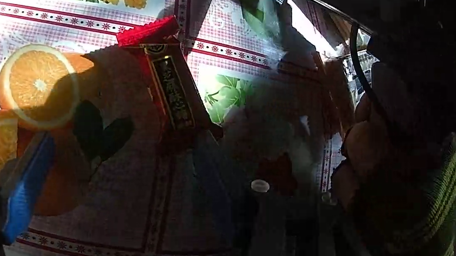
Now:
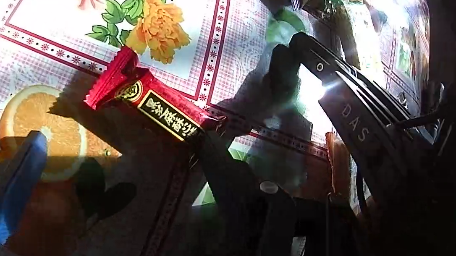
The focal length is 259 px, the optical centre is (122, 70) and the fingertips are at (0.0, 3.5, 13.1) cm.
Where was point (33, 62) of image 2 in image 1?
[21, 27]
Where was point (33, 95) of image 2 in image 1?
[24, 54]
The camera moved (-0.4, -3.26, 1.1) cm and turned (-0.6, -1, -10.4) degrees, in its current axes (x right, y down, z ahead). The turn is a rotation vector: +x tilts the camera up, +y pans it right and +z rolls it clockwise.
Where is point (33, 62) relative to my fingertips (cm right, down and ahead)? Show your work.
Same point in image 1: (21, 27)
Lens distortion: small
Without the rotation = (21, 27) rotated by (0.6, 1, 10.4) degrees = (36, 7)
Disparity in y = 7 - 62 = -55 px
Pixels from centre = 7 - 70 = -63 px
Depth = (focal length · move down - pixels from centre · move ahead) / disparity = (259 · (-3.26) - (-63) · 1.1) / (-55) = (-844.34 - (-69.3)) / (-55) = -775.04 / (-55) = 14.1 cm
Right of the camera ≈ -5.0 cm
Down from the camera ≈ -0.4 cm
Offset = (right, down, depth) - fingertips = (-5.0, -0.4, 14.1) - (0.0, 3.5, 13.1) = (-5.0, -3.9, 1.0) cm
Between the fingers? no
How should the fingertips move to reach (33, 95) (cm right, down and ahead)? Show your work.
Same point in image 1: (24, 54)
Lens distortion: small
Without the rotation = (24, 54) rotated by (0.6, 1, 10.4) degrees = (34, 34)
Disparity in y = 34 - 95 = -61 px
Pixels from centre = 34 - 70 = -36 px
Depth = (focal length · move down - pixels from centre · move ahead) / disparity = (259 · (-3.26) - (-36) · 1.1) / (-61) = (-844.34 - (-39.6)) / (-61) = -804.74 / (-61) = 13.2 cm
Right of the camera ≈ -4.8 cm
Down from the camera ≈ 1.3 cm
Offset = (right, down, depth) - fingertips = (-4.8, 1.3, 13.2) - (0.0, 3.5, 13.1) = (-4.8, -2.2, 0.1) cm
Between the fingers? no
